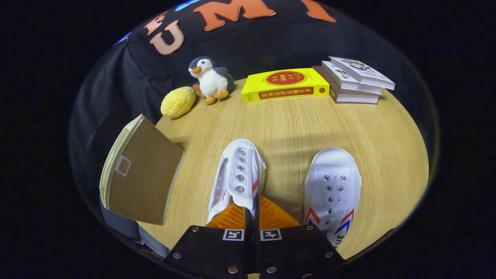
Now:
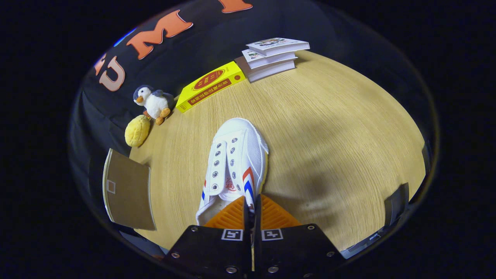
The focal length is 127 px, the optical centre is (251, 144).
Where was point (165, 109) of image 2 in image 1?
[223, 91]
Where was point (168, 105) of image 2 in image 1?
[227, 87]
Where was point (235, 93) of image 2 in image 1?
[319, 107]
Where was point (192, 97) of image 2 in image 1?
[264, 90]
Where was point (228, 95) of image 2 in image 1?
[310, 106]
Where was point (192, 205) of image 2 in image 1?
hidden
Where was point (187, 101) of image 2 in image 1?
[257, 93]
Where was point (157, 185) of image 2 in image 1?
[186, 179]
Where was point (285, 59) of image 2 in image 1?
[373, 92]
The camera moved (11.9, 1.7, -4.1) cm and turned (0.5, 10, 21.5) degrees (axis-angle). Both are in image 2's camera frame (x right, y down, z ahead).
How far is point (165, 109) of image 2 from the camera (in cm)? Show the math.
Same point in image 1: (223, 91)
Lens distortion: too large to triangulate
Depth by eye ~ 41.4 cm
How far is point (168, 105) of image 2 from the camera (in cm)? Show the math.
Same point in image 1: (227, 87)
Lens distortion: too large to triangulate
Depth by eye ~ 43.8 cm
